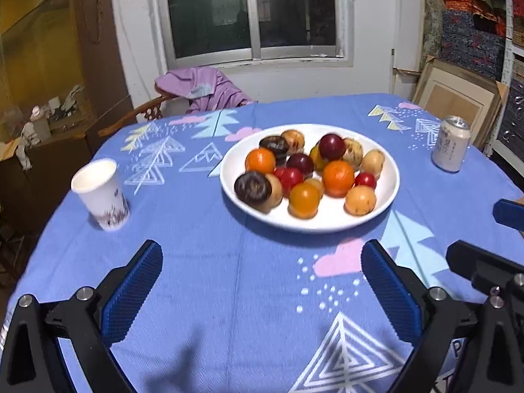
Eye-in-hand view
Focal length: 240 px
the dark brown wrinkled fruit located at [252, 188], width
4.0 cm
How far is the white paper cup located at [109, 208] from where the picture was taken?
28.0 cm
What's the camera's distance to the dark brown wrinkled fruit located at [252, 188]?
27.6 cm
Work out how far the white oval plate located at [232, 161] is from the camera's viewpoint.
37.1 cm
